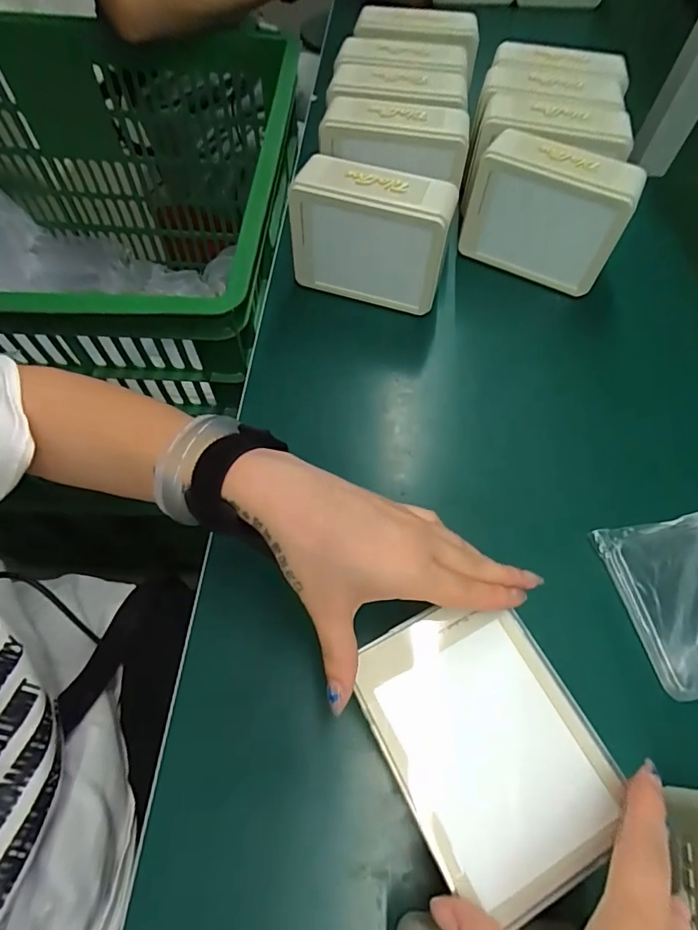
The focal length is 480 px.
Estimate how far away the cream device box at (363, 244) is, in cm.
43.9
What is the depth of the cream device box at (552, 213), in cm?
45.2
